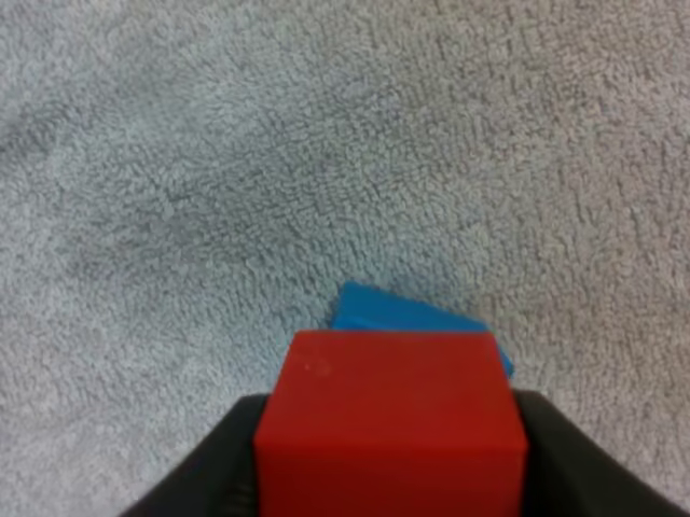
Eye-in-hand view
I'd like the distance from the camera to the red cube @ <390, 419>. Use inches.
approximately 3.9 in
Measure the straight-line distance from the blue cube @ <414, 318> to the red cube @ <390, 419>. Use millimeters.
approximately 69 mm
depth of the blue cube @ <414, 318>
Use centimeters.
approximately 16.6 cm
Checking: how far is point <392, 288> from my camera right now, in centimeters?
approximately 17.7 cm
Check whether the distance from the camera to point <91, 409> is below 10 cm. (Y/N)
N
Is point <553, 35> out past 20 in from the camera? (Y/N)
N
